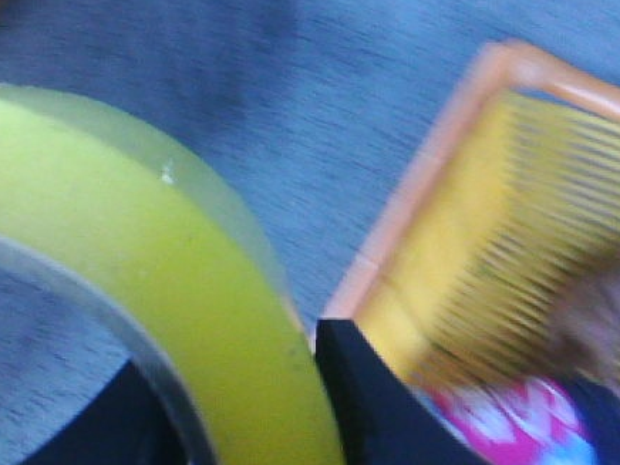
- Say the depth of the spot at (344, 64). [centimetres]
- 36.9 cm.
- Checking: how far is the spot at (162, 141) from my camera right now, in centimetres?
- 11.9 cm.
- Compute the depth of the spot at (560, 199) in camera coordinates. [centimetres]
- 33.1 cm.
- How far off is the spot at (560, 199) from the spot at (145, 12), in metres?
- 0.233 m.
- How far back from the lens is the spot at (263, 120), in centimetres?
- 36.0 cm.
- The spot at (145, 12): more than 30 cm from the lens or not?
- Yes.
